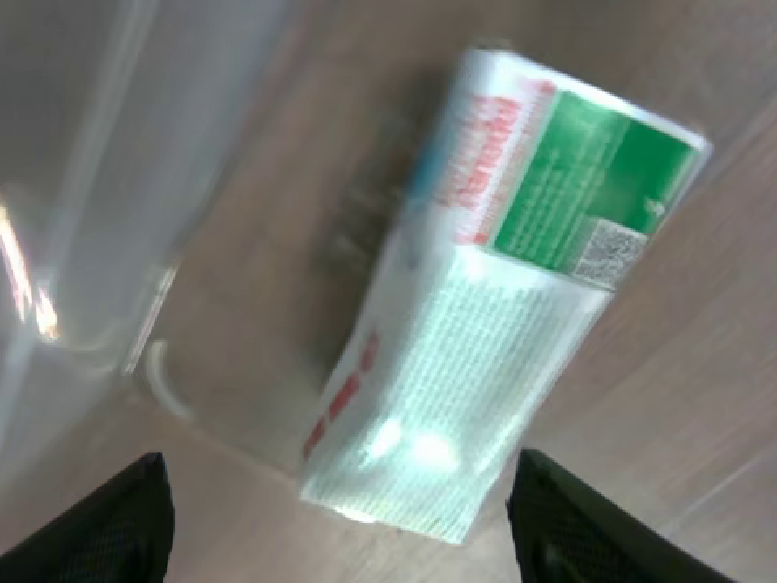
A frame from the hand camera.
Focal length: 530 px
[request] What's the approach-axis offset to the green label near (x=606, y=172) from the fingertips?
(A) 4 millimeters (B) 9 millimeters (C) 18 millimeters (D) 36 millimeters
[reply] (D) 36 millimeters
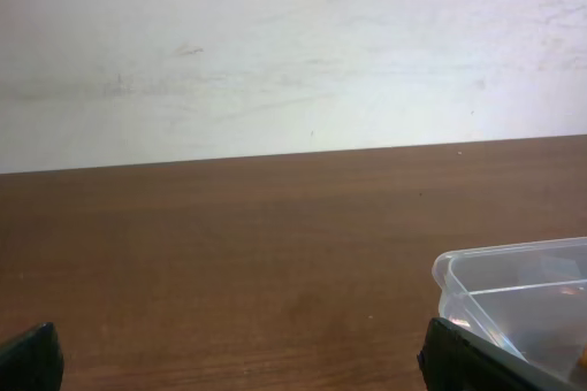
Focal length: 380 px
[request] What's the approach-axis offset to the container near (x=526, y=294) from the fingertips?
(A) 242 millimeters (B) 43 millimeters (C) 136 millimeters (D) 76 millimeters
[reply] (C) 136 millimeters
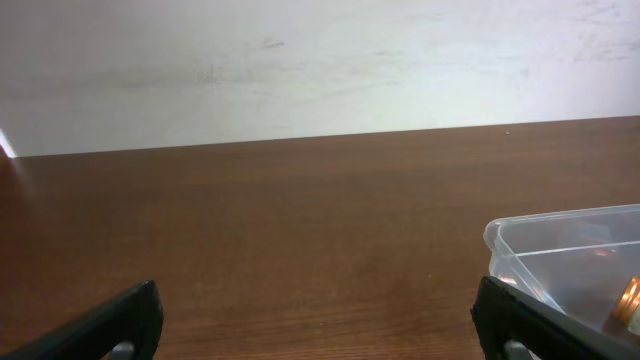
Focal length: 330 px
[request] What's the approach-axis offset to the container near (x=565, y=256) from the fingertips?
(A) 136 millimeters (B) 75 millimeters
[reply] (A) 136 millimeters
